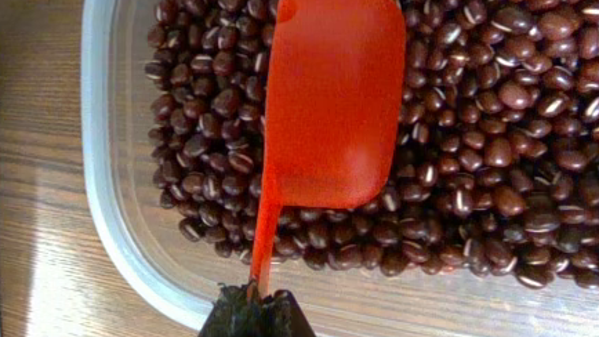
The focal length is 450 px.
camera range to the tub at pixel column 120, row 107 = 12.1 centimetres
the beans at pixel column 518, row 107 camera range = 11.5 centimetres
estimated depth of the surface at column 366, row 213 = 12.7 centimetres
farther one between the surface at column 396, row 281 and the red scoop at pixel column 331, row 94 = the surface at column 396, row 281
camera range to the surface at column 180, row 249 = 14.0 centimetres
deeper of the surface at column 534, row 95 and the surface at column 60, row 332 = the surface at column 60, row 332
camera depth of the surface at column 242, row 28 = 12.1 centimetres
